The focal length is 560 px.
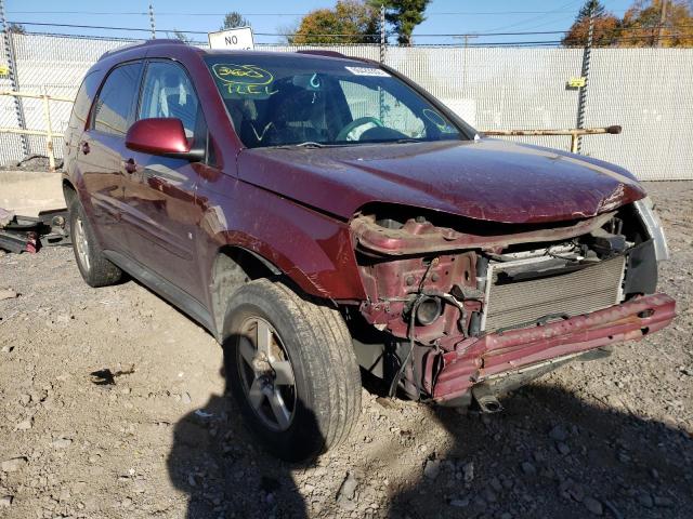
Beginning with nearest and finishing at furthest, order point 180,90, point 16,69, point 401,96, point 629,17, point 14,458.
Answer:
point 14,458
point 180,90
point 401,96
point 16,69
point 629,17

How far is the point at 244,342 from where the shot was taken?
274 centimetres

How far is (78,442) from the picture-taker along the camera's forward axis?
2812mm

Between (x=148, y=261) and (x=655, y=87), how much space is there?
12759 millimetres

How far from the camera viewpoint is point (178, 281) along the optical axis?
333cm

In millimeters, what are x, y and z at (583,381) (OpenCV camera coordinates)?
(1387, 714, 3299)

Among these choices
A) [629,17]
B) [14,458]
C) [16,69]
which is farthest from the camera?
[629,17]

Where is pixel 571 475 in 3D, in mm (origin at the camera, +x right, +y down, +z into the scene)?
(1018, 979, 2549)

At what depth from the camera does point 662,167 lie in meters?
13.0

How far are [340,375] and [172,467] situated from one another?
1.00 m

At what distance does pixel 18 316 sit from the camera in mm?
4352

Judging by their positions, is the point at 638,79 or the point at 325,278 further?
the point at 638,79

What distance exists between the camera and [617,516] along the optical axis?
231 cm

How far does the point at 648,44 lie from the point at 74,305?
30960mm

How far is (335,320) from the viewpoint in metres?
2.37

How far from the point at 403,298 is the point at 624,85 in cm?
1255

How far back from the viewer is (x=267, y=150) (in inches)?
105

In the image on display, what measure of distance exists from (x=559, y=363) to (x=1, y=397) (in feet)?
9.95

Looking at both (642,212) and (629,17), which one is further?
(629,17)

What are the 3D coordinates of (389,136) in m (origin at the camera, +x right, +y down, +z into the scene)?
(0.25, -0.72, 3.28)

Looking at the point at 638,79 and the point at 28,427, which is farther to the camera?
the point at 638,79

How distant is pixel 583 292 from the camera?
2.65 meters

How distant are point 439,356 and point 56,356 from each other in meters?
2.79
